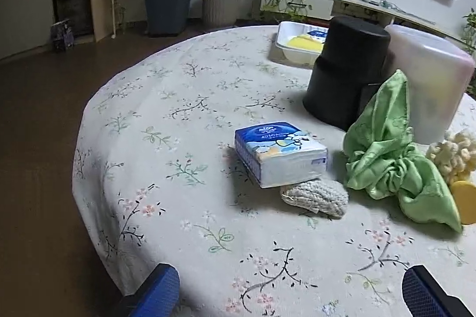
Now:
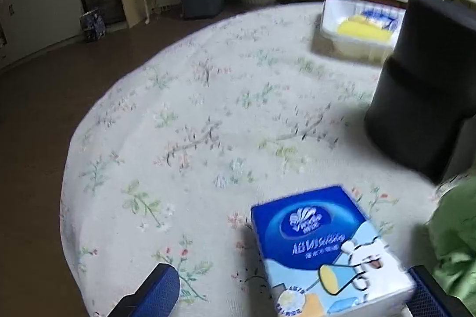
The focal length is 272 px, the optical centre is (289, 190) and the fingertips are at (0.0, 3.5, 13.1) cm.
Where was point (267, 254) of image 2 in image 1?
[247, 140]
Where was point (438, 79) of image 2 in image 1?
[345, 64]
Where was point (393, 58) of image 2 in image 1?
[320, 56]
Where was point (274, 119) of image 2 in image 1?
[243, 96]
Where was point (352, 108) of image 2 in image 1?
[295, 92]
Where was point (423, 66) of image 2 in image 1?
[337, 57]
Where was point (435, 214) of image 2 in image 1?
[344, 138]
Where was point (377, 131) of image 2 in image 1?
[310, 102]
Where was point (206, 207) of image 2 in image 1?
[202, 139]
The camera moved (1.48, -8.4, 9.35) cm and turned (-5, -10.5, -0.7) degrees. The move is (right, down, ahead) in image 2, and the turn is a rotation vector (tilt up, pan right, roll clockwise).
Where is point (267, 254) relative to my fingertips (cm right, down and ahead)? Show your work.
Match in image 1: (247, 140)
Lens distortion: small
Corrected for the turn = (247, 140) rotated by (5, 10.5, 0.7) degrees = (298, 115)
Disparity in y = 115 - 254 = -139 px
Pixels from centre = 115 - 190 = -75 px
Depth = (focal length * move down - pixels from centre * move ahead) / disparity = (272 * (-8.4) - (-75) * 9.35) / (-139) = (-2284.8 - (-701.25)) / (-139) = -1583.55 / (-139) = 11.4 cm
Right of the camera = (x - centre x) * depth / focal length = (267 - 289) * 11.4 / 272 = -0.9 cm
Down from the camera = (y - centre y) * depth / focal length = (254 - 190) * 11.4 / 272 = 2.7 cm
Offset = (right, down, depth) - fingertips = (-0.9, 2.7, 11.4) - (0.0, 3.5, 13.1) = (-0.9, -0.8, -1.7) cm
Is that point where the fingertips would close? maybe
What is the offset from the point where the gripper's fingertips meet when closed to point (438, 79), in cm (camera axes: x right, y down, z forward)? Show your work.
Match in image 1: (345, 64)
Lens distortion: large, but it mostly cancels out here
Corrected for the turn = (345, 64) rotated by (5, 10.5, 0.7) degrees = (406, 26)
Disparity in y = 26 - 79 = -53 px
Pixels from centre = 26 - 190 = -164 px
Depth = (focal length * move down - pixels from centre * move ahead) / disparity = (272 * (-8.4) - (-164) * 9.35) / (-53) = (-2284.8 - (-1533.4)) / (-53) = -751.4 / (-53) = 14.2 cm
Right of the camera ≈ 9.3 cm
Down from the camera ≈ -7.0 cm
Offset = (right, down, depth) - fingertips = (9.3, -7.0, 14.2) - (0.0, 3.5, 13.1) = (9.3, -10.5, 1.1) cm
Is that point where the fingertips would close? no
